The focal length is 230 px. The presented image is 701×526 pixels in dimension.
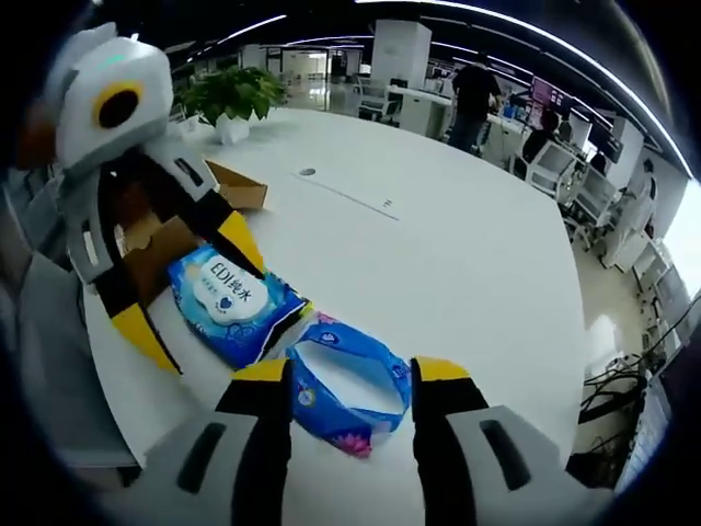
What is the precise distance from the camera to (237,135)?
0.684 meters

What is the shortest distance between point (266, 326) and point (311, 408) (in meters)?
0.095

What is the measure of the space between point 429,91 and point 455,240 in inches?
212.22

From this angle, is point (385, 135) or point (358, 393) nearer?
point (358, 393)

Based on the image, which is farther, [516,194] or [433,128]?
[433,128]

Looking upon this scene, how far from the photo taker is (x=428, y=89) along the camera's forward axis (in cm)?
396.4

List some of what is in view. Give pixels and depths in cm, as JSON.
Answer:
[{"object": "box", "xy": [164, 236], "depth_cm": 24.1}, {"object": "blue pack", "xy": [236, 301], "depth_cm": 23.2}]

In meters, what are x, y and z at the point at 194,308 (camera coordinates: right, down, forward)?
(-0.185, 0.059, 0.223)

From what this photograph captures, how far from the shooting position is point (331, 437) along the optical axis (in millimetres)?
164

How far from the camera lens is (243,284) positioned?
0.813 feet

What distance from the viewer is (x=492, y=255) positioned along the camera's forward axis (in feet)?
1.206

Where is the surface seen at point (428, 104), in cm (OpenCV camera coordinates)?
(98.5, -196.2, 234.6)

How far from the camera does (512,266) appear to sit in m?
0.351

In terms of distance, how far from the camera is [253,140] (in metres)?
0.696

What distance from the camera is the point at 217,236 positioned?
12.8 centimetres

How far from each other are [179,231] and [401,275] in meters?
0.329

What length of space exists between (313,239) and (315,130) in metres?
0.607

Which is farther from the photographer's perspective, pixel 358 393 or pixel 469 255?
pixel 469 255
